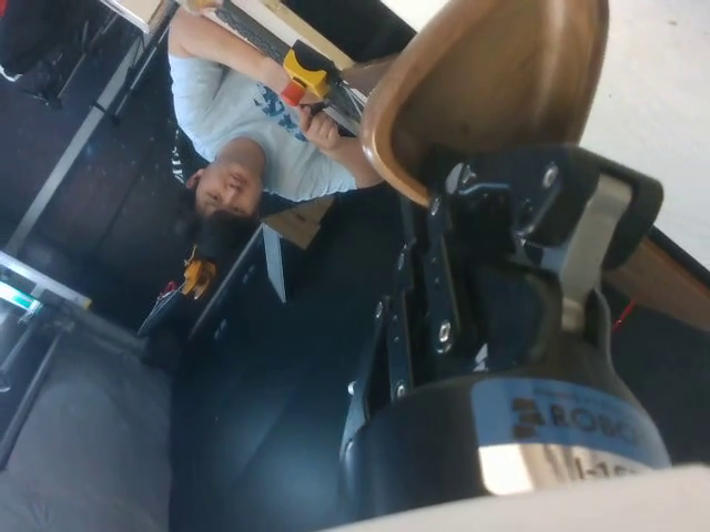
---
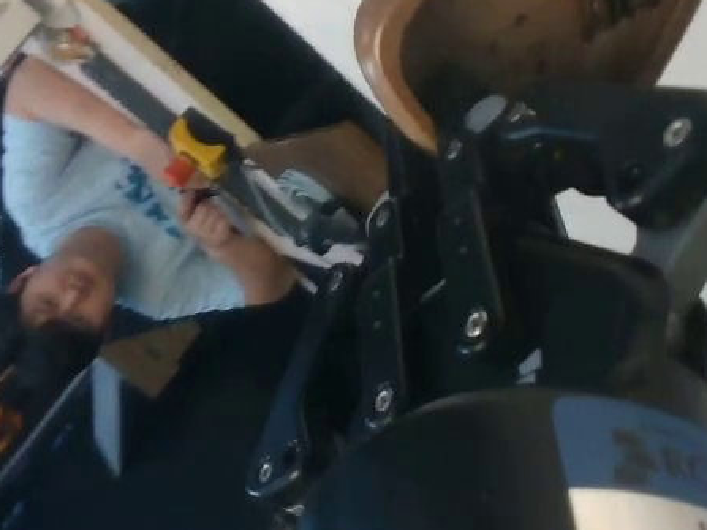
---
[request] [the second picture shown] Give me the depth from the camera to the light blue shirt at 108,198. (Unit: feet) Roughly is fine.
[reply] 6 feet
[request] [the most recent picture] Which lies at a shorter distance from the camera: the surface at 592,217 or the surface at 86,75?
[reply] the surface at 592,217
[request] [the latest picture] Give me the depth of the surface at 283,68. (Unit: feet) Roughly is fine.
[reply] 4 feet
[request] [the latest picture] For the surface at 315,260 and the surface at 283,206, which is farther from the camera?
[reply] the surface at 315,260
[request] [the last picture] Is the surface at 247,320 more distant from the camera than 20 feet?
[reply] no
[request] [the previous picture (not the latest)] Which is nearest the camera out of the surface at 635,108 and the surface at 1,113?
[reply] the surface at 635,108
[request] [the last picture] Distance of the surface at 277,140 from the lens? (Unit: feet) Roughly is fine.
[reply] 4 feet
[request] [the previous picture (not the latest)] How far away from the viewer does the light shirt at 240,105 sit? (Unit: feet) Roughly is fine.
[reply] 6 feet
